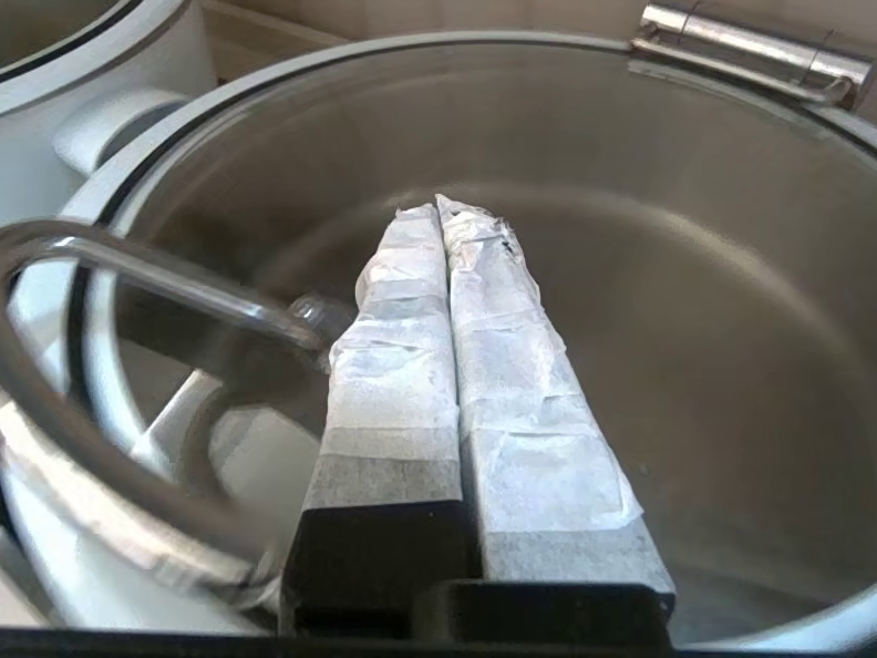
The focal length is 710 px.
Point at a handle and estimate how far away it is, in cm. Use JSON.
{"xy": [119, 116], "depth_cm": 39.5}
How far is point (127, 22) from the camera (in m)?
0.429
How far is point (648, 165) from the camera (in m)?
0.358
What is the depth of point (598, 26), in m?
0.444
